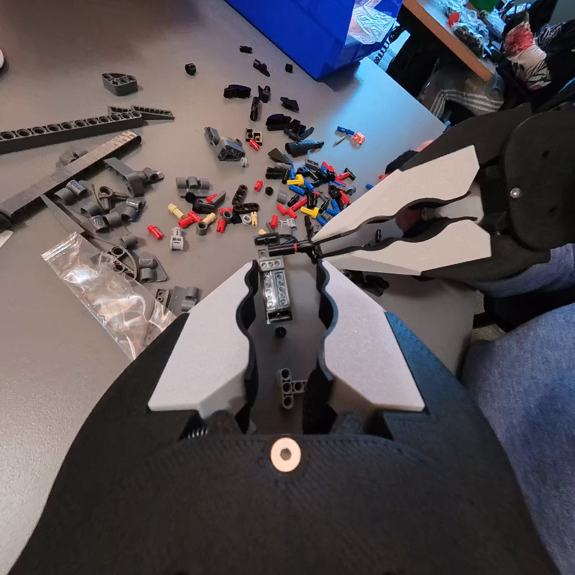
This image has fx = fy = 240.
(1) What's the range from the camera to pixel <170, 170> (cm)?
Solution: 19cm
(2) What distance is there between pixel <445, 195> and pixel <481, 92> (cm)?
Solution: 193cm
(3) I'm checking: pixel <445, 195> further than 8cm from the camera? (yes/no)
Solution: yes
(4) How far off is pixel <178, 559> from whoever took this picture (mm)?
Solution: 37mm
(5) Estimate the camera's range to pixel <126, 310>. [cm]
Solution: 14cm
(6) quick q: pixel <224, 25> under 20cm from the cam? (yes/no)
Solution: no
